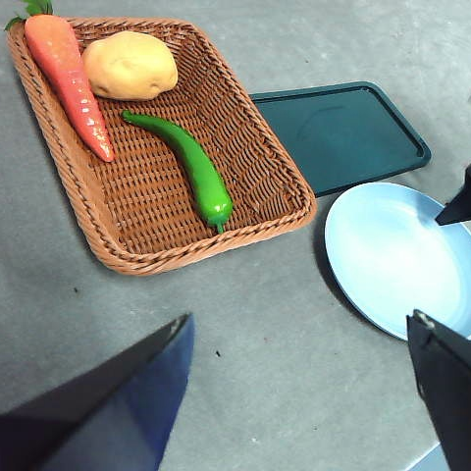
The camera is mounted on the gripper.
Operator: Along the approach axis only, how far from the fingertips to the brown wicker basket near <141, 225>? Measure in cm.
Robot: 25.8
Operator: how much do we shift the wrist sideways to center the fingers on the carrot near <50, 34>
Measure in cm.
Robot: left: 22.3
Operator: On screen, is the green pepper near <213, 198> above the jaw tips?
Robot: Yes.
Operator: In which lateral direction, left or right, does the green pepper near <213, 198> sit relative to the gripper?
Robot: left
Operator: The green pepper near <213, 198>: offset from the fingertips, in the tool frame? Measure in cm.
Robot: left: 8.0, down: 3.6, forward: 26.9
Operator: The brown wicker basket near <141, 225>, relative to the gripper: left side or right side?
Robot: left
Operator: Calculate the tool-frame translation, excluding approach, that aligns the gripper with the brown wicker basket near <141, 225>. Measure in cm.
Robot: left: 14.2, down: 5.7
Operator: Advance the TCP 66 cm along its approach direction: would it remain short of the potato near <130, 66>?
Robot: No.
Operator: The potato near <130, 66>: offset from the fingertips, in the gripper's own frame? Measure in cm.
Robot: left: 16.4, up: 7.4, forward: 34.2
